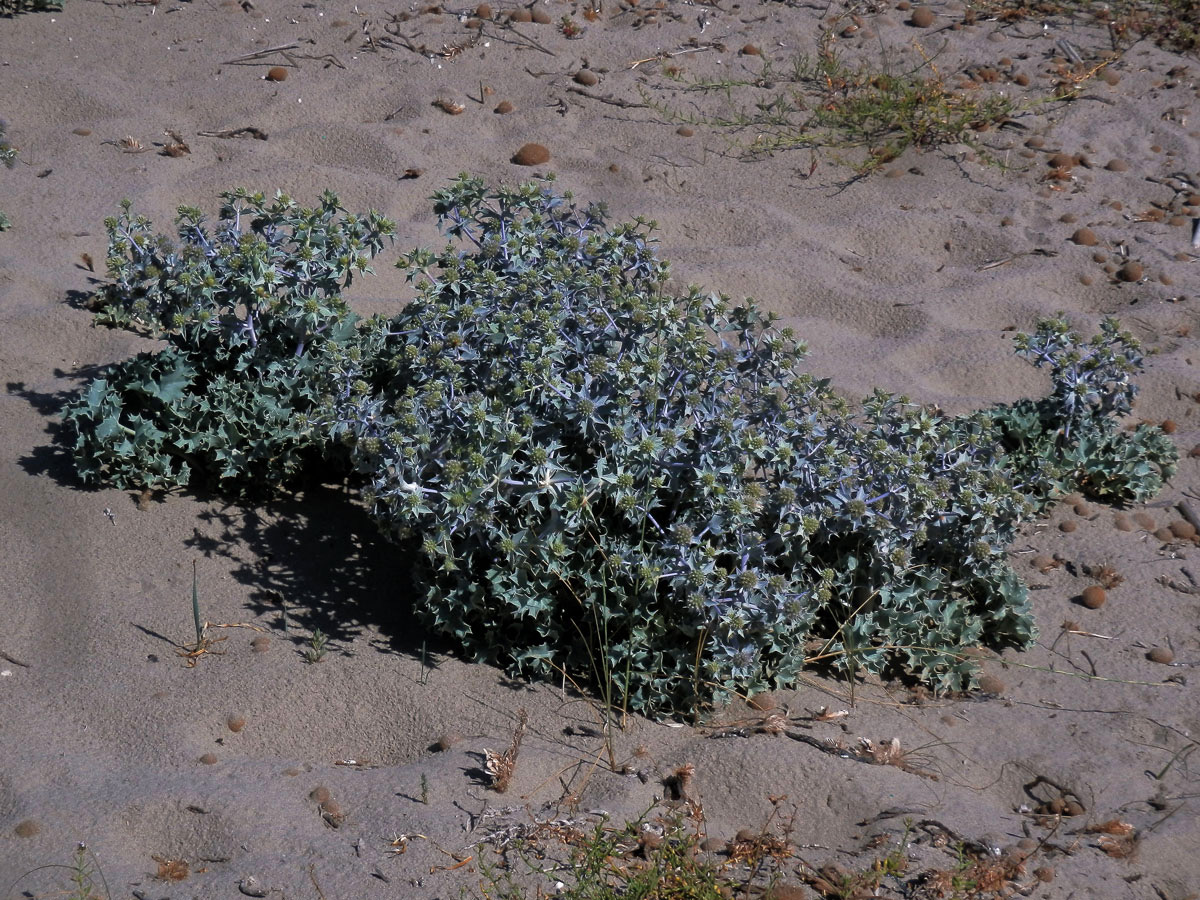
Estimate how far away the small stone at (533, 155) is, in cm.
542.6
